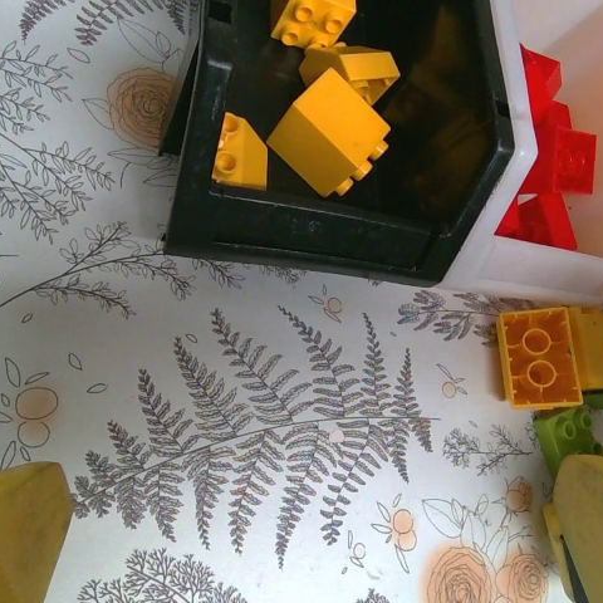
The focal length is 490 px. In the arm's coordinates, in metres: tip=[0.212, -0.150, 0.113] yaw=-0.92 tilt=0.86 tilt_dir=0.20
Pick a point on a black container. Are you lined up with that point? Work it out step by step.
Black container: at (310, 231)
Where the gripper would land if it went straight down: (185, 469)
Error right in the picture ≈ 0.032 m
Error up in the picture ≈ 0.085 m
Picture right, in the arm's axes = (cos(yaw), sin(yaw)) = (cos(-0.92), sin(-0.92)) = (0.606, -0.796)
Picture up, in the arm's axes = (-sin(yaw), cos(yaw)) = (0.796, 0.606)
Move = error right × picture right + error up × picture up = 0.032 × (0.606, -0.796) + 0.085 × (0.796, 0.606) = (0.087, 0.026) m
New position = tip + move = (0.212, -0.150) + (0.087, 0.026) = (0.299, -0.124) m
Distance to move = √(0.087² + 0.026²) = 0.091 m
Lined up (within 0.02 m)? 0.091 ≥ 0.02, so no
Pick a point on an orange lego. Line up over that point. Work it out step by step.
Orange lego: at (539, 358)
Where the gripper would land if it went straight down: (185, 469)
Error right in the picture ≈ 0.169 m
Error up in the picture ≈ 0.050 m
Picture right, in the arm's axes = (cos(yaw), sin(yaw)) = (cos(-0.92), sin(-0.92)) = (0.606, -0.796)
Picture up, in the arm's axes = (-sin(yaw), cos(yaw)) = (0.796, 0.606)
Move = error right × picture right + error up × picture up = 0.169 × (0.606, -0.796) + 0.050 × (0.796, 0.606) = (0.142, -0.104) m
New position = tip + move = (0.212, -0.150) + (0.142, -0.104) = (0.354, -0.254) m
Distance to move = √(0.142² + (-0.104)²) = 0.176 m
Lined up before the move (within 0.02 m)? 0.176 ≥ 0.02, so no
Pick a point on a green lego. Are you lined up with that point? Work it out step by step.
Green lego: at (568, 434)
Where the gripper would land if it went straight down: (185, 469)
Error right in the picture ≈ 0.199 m
Error up in the picture ≈ 0.013 m
Picture right, in the arm's axes = (cos(yaw), sin(yaw)) = (cos(-0.92), sin(-0.92)) = (0.606, -0.796)
Picture up, in the arm's axes = (-sin(yaw), cos(yaw)) = (0.796, 0.606)
Move = error right × picture right + error up × picture up = 0.199 × (0.606, -0.796) + 0.013 × (0.796, 0.606) = (0.131, -0.151) m
New position = tip + move = (0.212, -0.150) + (0.131, -0.151) = (0.343, -0.301) m
Distance to move = √(0.131² + (-0.151)²) = 0.200 m
Lined up (within 0.02 m)? 0.200 ≥ 0.02, so no
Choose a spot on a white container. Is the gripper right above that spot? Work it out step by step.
White container: at (499, 258)
Where the gripper would land if it went straight down: (185, 469)
Error right in the picture ≈ 0.125 m
Error up in the picture ≈ 0.088 m
Picture right, in the arm's axes = (cos(yaw), sin(yaw)) = (cos(-0.92), sin(-0.92)) = (0.606, -0.796)
Picture up, in the arm's axes = (-sin(yaw), cos(yaw)) = (0.796, 0.606)
Move = error right × picture right + error up × picture up = 0.125 × (0.606, -0.796) + 0.088 × (0.796, 0.606) = (0.146, -0.046) m
New position = tip + move = (0.212, -0.150) + (0.146, -0.046) = (0.358, -0.196) m
Distance to move = √(0.146² + (-0.046)²) = 0.153 m
Lined up (within 0.02 m)? 0.153 ≥ 0.02, so no
